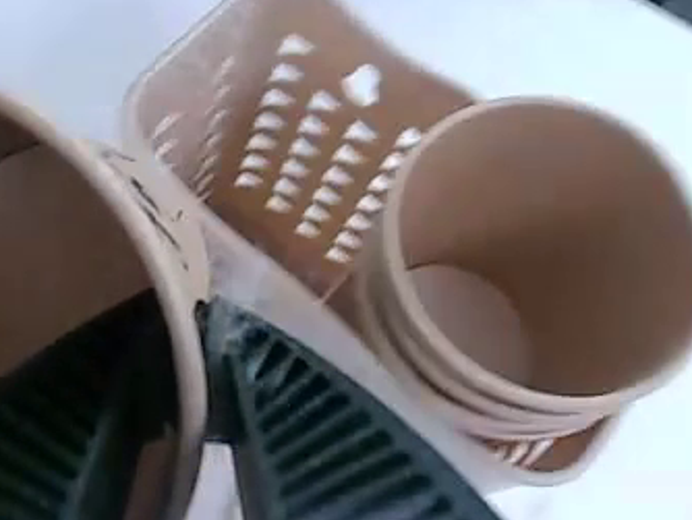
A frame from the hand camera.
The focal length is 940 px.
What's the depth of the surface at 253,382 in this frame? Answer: about 0.117 m
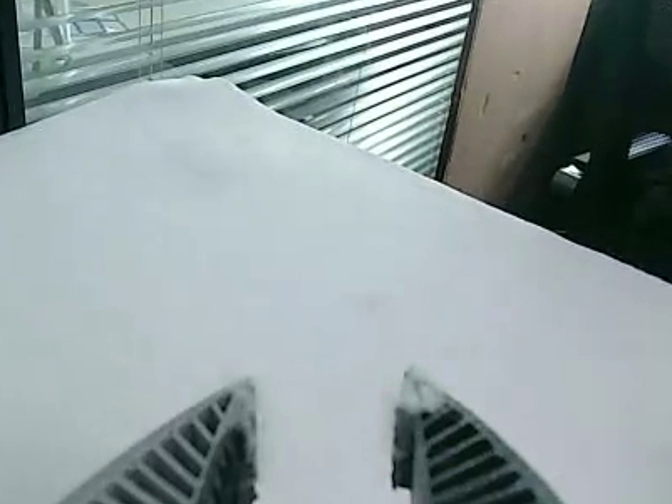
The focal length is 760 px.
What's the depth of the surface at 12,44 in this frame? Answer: about 0.431 m
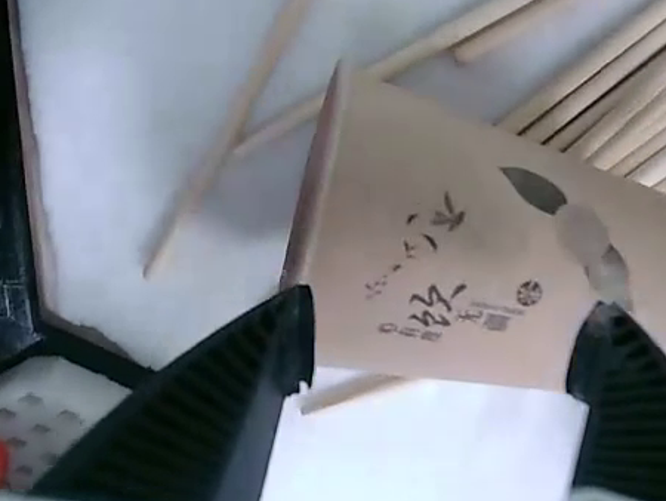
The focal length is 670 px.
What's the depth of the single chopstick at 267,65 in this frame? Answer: about 0.189 m
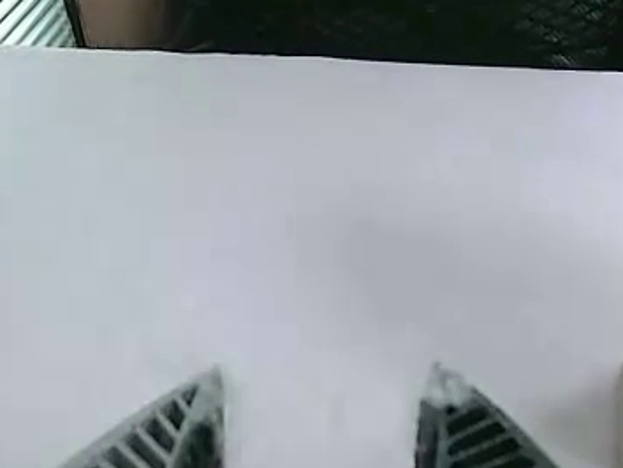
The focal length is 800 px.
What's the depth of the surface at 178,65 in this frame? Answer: about 0.425 m
